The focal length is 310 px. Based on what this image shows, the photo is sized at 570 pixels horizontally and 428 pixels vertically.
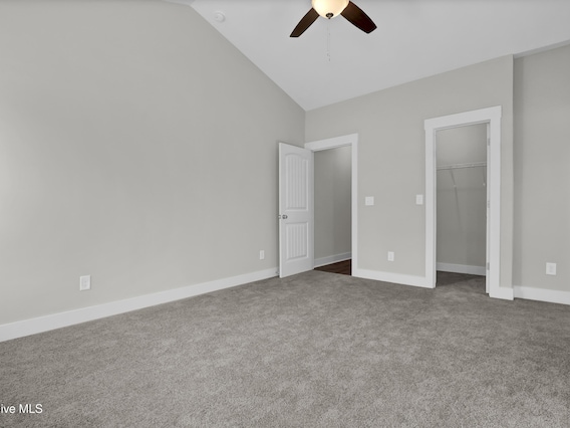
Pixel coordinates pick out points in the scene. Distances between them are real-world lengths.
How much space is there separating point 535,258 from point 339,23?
347 cm

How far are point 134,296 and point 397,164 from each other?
3678 millimetres

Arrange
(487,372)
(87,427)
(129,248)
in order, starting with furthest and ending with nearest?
1. (129,248)
2. (487,372)
3. (87,427)

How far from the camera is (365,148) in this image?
4.58m

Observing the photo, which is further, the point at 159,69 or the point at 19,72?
the point at 159,69

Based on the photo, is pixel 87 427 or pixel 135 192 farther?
pixel 135 192

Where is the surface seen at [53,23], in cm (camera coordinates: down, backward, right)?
(-168, -263, -205)

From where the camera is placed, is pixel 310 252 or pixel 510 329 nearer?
pixel 510 329

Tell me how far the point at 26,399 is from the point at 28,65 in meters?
2.55

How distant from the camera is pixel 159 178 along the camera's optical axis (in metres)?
3.37

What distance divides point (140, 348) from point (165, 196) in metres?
1.70

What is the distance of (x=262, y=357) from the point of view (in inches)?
84.2

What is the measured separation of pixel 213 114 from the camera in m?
3.91

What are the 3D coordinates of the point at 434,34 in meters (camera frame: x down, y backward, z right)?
(-1.97, -3.43, 1.63)

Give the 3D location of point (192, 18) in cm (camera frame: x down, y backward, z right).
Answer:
(-237, -367, -113)

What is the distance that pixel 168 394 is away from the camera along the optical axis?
170 cm

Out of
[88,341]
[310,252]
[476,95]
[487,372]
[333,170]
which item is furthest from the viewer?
[333,170]

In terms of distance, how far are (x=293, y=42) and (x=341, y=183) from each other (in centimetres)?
298

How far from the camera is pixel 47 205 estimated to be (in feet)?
8.58

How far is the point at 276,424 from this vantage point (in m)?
1.47

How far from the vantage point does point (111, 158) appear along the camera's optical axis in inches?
118

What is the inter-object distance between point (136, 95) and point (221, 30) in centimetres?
155

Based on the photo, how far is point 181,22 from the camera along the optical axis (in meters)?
3.56
